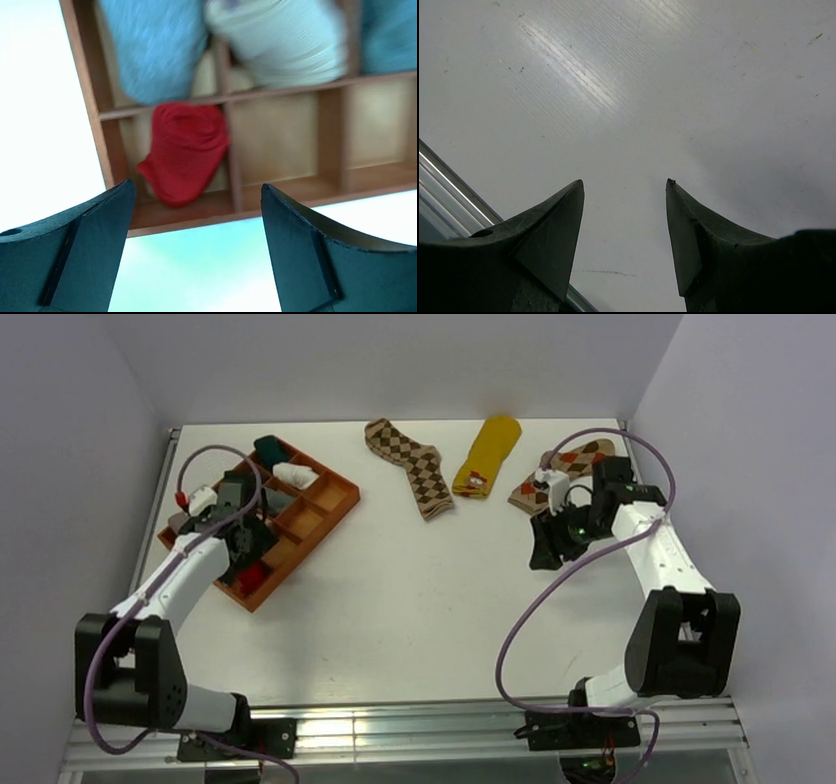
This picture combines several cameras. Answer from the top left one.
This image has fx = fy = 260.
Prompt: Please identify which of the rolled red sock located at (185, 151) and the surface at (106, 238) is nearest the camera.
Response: I'd say the surface at (106, 238).

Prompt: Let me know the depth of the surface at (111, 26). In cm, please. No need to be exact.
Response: It's 14 cm away.

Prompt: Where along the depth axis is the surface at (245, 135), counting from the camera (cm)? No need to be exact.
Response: Its depth is about 22 cm.

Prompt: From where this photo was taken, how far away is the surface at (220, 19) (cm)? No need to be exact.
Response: Estimated at 14 cm.

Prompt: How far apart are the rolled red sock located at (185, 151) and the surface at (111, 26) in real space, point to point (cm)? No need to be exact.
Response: I get 9 cm.

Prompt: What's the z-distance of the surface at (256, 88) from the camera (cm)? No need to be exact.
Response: It's 19 cm away.

